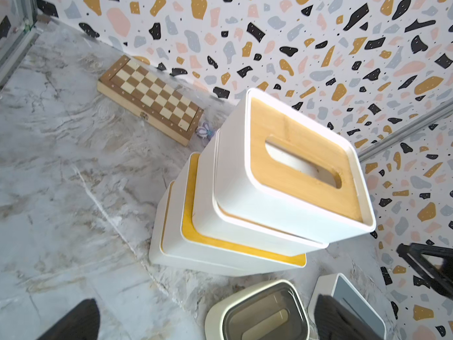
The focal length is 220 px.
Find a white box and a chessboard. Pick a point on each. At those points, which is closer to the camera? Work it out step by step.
White box: pixel (283, 161), depth ≈ 24.2 cm
Chessboard: pixel (128, 82), depth ≈ 52.6 cm
Comparison: 24.2 < 52.6
Closer to the camera: white box
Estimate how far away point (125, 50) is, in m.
0.625
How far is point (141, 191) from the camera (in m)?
0.466
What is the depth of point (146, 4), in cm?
53.0
